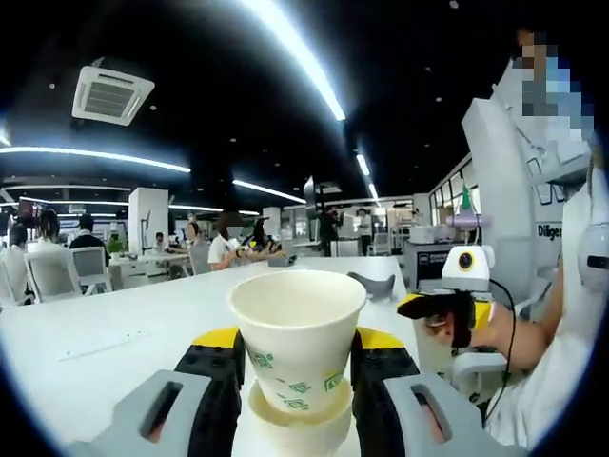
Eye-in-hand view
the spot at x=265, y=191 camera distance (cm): 557
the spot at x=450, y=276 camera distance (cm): 23
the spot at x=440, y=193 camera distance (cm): 531
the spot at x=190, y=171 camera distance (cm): 410
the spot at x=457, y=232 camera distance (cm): 231
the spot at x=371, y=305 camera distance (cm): 56
